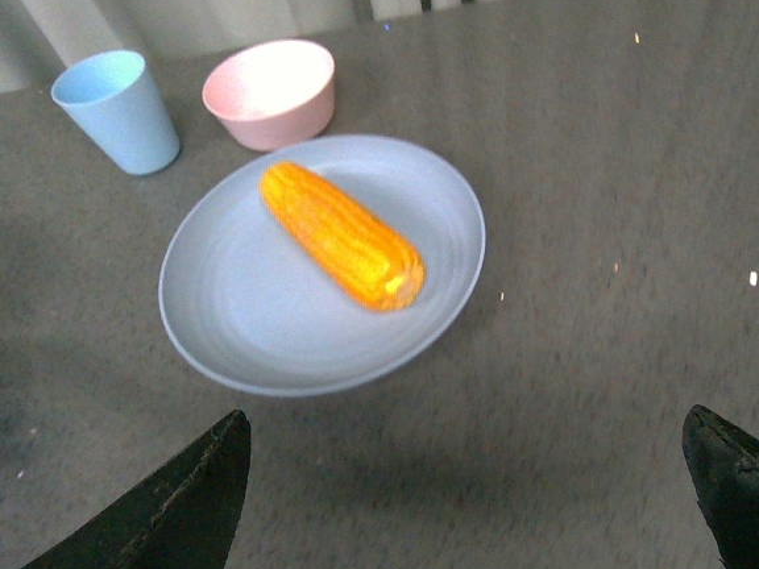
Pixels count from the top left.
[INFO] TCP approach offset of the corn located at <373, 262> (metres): 0.211
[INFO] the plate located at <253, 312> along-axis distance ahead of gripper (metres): 0.231
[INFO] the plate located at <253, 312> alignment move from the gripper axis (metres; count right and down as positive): -0.123, 0.114
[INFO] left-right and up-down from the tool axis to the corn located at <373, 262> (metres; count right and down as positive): -0.038, 0.067
